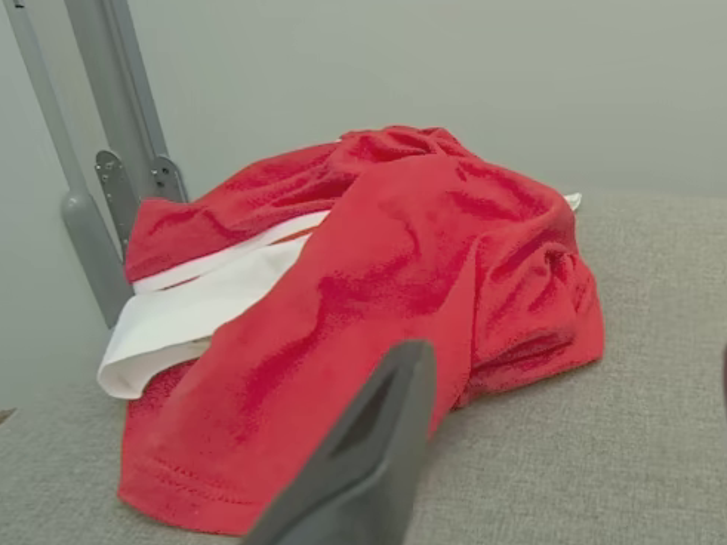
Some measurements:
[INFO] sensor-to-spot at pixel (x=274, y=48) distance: 854 millimeters
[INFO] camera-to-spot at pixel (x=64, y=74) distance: 886 millimeters
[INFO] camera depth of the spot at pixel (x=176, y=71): 916 millimeters
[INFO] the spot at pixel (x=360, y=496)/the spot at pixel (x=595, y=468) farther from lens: the spot at pixel (x=595, y=468)
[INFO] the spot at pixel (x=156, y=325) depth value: 325 millimeters
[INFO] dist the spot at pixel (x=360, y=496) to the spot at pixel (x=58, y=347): 839 millimeters
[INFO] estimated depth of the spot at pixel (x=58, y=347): 856 millimeters
